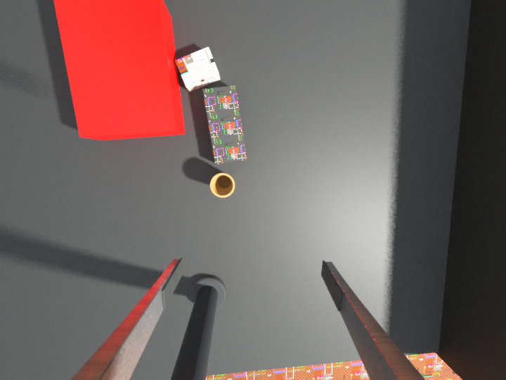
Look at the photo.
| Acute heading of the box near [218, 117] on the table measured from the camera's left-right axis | 82° |
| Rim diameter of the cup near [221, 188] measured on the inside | 44 millimetres |
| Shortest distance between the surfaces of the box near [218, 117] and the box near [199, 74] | 19 millimetres |
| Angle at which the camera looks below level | 81° |
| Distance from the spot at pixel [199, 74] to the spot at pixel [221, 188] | 249 millimetres |
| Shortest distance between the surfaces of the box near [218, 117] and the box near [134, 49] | 56 millimetres |
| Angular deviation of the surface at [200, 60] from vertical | 90° |
